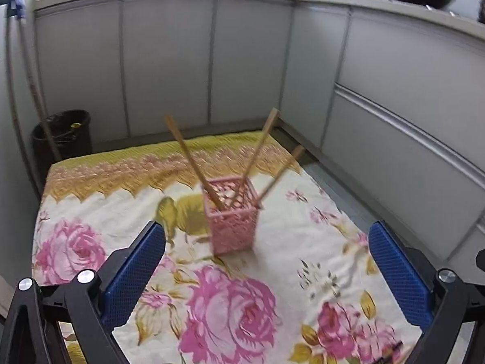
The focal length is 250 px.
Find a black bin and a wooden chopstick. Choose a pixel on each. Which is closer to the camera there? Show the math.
Black bin: pixel (70, 140), depth: about 63.8 cm
Wooden chopstick: pixel (274, 115), depth: about 38.7 cm
Depths: 38.7 < 63.8
Answer: wooden chopstick
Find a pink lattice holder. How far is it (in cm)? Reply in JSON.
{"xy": [231, 226], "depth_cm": 34.0}
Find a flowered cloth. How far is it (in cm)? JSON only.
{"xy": [258, 332], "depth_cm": 26.9}
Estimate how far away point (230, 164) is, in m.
0.576
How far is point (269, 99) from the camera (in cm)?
133.4
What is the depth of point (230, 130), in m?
1.318
